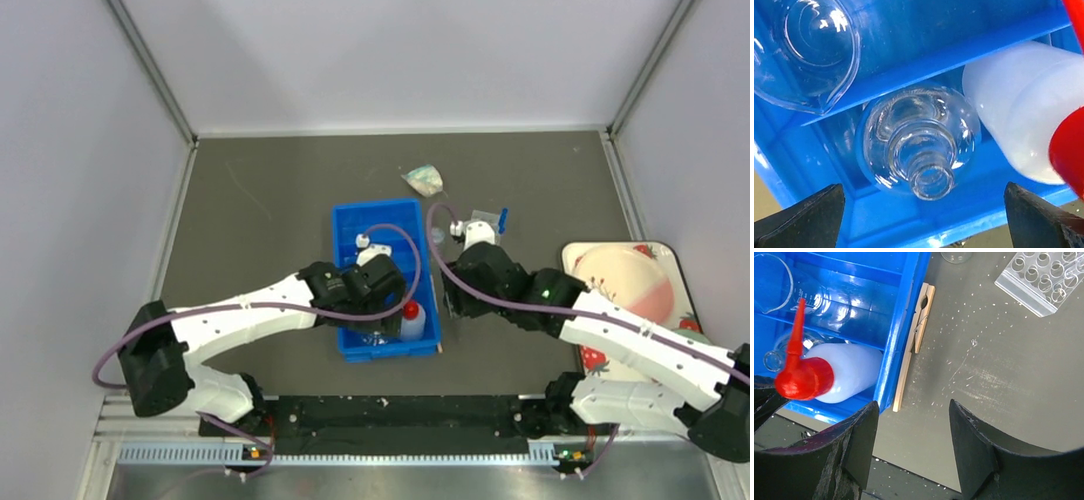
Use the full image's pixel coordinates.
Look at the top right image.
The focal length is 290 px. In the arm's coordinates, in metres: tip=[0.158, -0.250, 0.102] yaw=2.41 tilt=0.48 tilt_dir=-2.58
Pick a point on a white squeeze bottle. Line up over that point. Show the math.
White squeeze bottle: pixel (1025, 116)
Where the gripper would land: (922, 191)
Error right in the image ~ 0.045 m
Error up in the image ~ 0.041 m
Image right, in the arm's axes = (cos(yaw), sin(yaw)) = (cos(2.41), sin(2.41)) = (-0.744, 0.668)
Image up, in the arm's axes = (-sin(yaw), cos(yaw)) = (-0.668, -0.744)
Move = error right * image right + error up * image up = 0.045 * (-0.744, 0.668) + 0.041 * (-0.668, -0.744) = (-0.061, 0.000) m
New position = tip + move = (0.158, -0.250) + (-0.061, 0.000) = (0.097, -0.250) m
Length of the move = sqrt((-0.061)**2 + 0.000**2) = 0.061 m
Lined up already (within 0.02 m)? 0.061 >= 0.02, so no
